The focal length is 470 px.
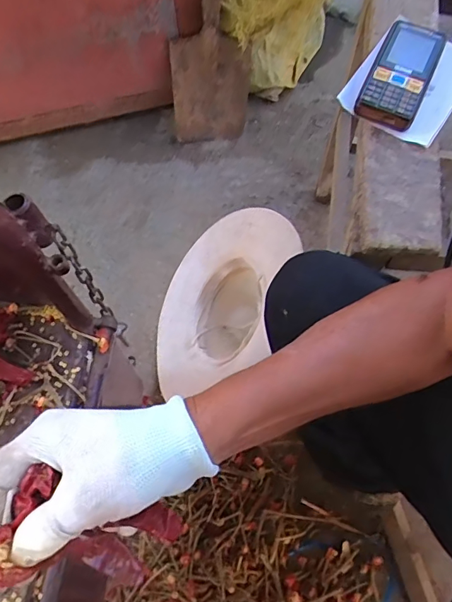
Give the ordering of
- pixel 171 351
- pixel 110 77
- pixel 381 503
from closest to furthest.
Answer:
pixel 381 503
pixel 171 351
pixel 110 77

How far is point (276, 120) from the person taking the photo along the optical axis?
1013 mm

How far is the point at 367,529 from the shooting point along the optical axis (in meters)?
0.713

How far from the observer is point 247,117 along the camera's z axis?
1.024 metres

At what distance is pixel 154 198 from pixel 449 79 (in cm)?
60.7

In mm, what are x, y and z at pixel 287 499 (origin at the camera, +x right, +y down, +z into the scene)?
(95, 307, 728)

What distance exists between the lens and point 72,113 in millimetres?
998

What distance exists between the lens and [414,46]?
46.0 centimetres

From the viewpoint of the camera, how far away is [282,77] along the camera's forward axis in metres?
0.978

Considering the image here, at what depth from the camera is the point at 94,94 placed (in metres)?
0.960

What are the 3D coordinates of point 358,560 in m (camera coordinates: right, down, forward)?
(0.196, 0.382, 0.694)

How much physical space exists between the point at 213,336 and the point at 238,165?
1.236 ft

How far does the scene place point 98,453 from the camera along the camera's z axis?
0.856ft

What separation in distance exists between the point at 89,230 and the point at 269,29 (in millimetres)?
519

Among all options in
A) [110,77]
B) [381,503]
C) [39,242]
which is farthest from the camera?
[110,77]

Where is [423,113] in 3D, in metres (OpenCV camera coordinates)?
(0.190, -0.180, 0.452)

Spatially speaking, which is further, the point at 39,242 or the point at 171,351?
the point at 171,351

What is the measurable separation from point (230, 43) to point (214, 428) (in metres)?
0.822

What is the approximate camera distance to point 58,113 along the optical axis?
99.1 centimetres

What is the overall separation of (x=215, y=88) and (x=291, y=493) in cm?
77.1

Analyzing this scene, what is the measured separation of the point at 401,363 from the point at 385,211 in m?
0.162

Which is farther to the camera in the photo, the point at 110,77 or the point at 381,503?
the point at 110,77

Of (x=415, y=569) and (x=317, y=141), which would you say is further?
(x=317, y=141)
